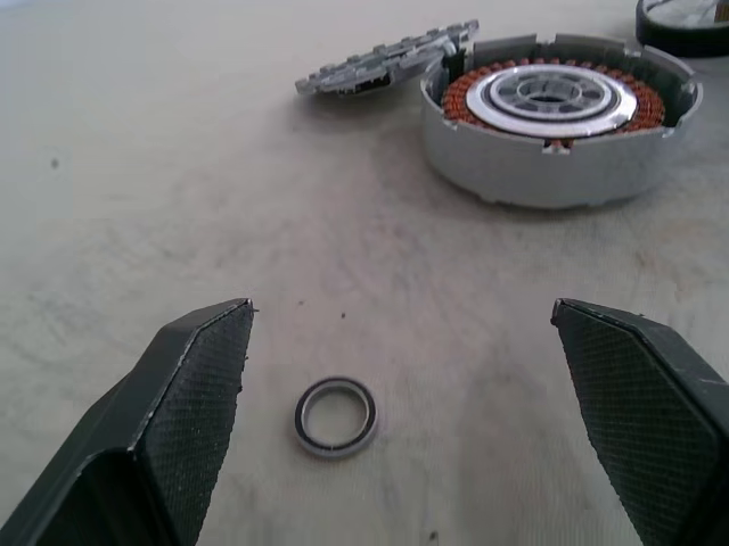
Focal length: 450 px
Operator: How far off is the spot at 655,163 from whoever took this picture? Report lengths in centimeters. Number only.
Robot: 14.0
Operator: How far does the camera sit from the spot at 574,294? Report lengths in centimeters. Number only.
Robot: 12.9
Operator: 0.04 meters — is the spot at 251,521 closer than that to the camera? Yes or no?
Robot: No
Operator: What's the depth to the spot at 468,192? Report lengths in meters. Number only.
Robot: 0.166
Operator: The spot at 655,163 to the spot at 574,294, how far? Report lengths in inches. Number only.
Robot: 2.1
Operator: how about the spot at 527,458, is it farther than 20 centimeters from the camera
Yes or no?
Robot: No
